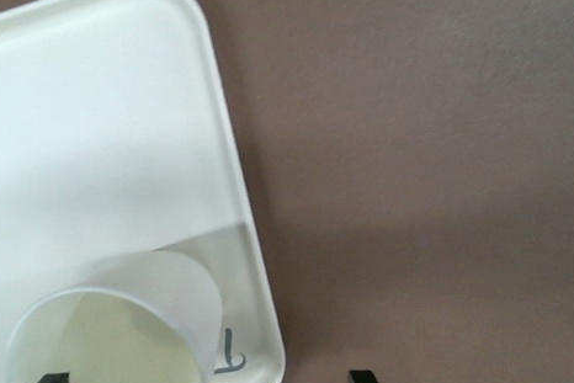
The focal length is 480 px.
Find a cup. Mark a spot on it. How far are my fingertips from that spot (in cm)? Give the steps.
Where the fingertips would meet: pixel (209, 379), depth ~ 16.4 cm
Cup: pixel (132, 333), depth ~ 24.7 cm
Ahead = object depth - fingertip depth = 24.7 - 16.4 = 8.3 cm
Right of the fingertips ~ -4.5 cm
Down from the fingertips ~ 0.6 cm
Straight-line distance = sqrt(ahead**2 + right**2 + down**2) = sqrt(8.3**2 + (-4.5)**2 + 0.6**2) = 9.5 cm
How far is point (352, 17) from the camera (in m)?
0.212
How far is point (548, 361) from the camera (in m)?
0.226
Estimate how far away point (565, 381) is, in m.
0.227
